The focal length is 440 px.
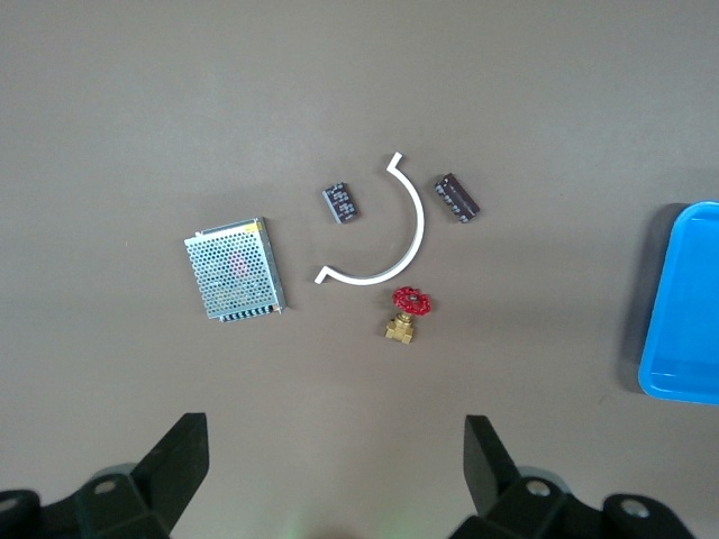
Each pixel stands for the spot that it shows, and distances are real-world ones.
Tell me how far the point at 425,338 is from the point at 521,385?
0.509 feet

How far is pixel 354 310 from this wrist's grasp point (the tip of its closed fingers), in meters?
0.44

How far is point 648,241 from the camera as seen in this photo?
57.1 cm

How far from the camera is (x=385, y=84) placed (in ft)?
1.80

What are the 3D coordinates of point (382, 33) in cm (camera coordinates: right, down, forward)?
(2.4, -29.9, 53.6)

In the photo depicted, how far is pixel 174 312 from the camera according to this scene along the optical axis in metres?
0.62

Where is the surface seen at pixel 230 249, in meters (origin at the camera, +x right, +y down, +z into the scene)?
(-0.171, -0.032, 0.564)

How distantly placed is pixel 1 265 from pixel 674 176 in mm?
926

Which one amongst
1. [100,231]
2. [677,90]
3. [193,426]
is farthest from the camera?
[100,231]

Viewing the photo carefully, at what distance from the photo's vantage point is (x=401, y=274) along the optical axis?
1.951 ft

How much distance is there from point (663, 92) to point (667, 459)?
510 millimetres

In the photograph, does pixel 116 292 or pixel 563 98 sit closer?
pixel 563 98

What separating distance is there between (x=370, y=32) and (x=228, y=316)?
1.337 feet

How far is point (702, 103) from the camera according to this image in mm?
535

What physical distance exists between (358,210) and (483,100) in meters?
0.21

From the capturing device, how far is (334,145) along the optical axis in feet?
1.86

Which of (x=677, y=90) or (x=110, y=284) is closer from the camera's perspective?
(x=677, y=90)

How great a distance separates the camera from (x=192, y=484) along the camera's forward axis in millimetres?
137

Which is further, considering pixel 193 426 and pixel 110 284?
pixel 110 284

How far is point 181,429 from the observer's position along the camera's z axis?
0.445ft

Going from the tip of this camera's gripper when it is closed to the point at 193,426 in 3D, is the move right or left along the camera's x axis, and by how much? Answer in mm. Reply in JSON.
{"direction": "left", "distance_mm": 44}

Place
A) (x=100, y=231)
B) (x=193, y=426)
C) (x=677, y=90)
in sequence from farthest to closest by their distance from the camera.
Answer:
(x=100, y=231)
(x=677, y=90)
(x=193, y=426)

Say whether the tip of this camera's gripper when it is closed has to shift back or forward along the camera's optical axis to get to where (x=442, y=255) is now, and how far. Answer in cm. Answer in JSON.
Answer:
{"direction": "forward", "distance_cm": 42.3}

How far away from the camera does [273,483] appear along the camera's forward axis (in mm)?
669

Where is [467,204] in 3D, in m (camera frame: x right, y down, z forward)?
(0.131, -0.087, 0.546)

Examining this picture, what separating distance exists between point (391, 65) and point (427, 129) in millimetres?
90

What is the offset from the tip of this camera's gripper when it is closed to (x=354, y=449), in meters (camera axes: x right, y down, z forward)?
(-0.003, 0.201, 0.487)
